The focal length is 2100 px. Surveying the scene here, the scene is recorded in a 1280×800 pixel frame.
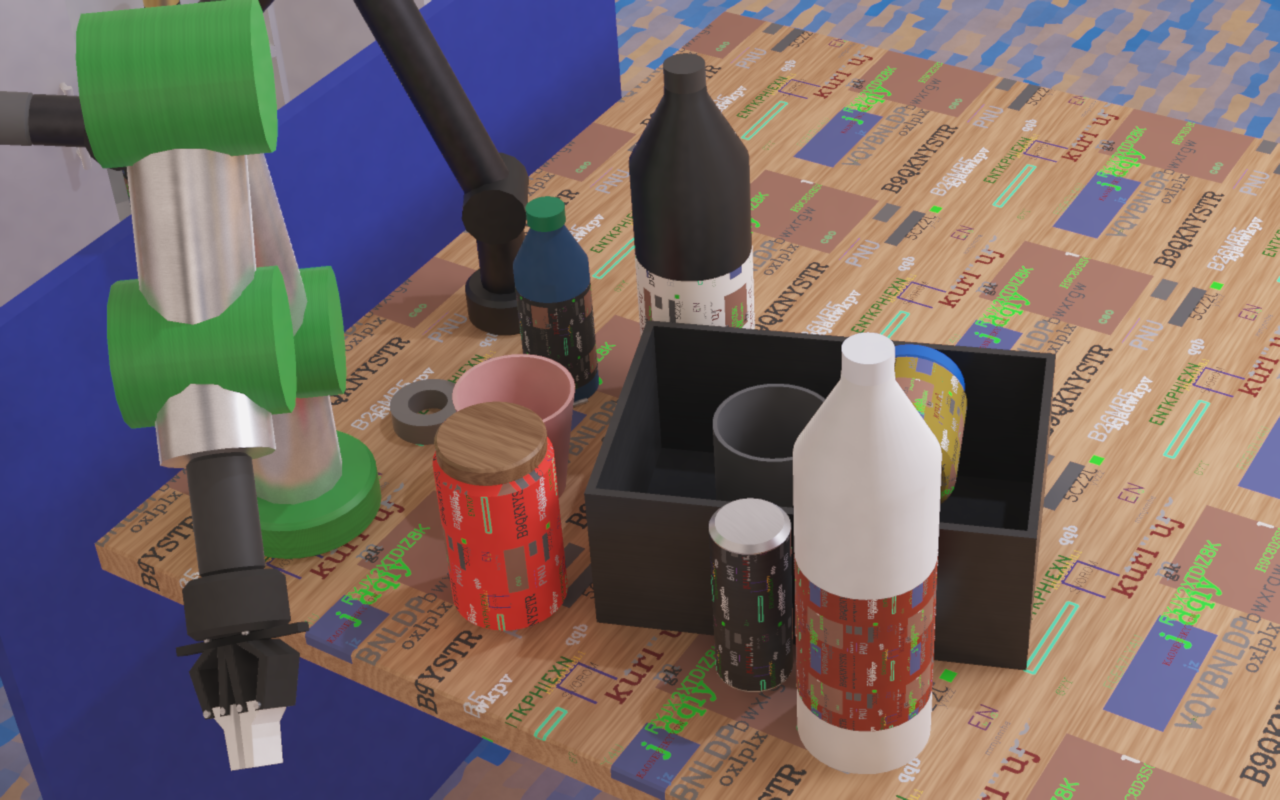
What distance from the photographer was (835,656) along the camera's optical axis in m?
1.30

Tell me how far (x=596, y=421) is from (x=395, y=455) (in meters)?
0.16

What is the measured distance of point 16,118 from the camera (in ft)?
5.39

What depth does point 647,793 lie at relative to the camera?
137.2cm

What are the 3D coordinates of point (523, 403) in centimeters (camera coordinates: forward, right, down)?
(160.6, -8.9, 0.3)

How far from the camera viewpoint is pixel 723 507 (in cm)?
137.1

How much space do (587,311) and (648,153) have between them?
18.5 centimetres

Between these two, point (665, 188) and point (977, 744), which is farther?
point (665, 188)

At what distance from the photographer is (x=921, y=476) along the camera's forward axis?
1.23 metres

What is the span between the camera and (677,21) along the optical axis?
3.92 m

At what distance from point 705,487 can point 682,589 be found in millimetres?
158

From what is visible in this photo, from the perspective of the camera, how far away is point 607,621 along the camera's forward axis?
1483mm

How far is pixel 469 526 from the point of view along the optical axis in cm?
142.1

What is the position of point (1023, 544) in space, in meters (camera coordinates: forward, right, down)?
(1.357, 0.247, 0.093)

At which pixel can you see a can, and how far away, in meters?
(752,594), 1.363 meters

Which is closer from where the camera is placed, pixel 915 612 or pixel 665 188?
pixel 915 612

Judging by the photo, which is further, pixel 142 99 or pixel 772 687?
pixel 772 687

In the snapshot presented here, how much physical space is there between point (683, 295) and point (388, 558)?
0.956 feet
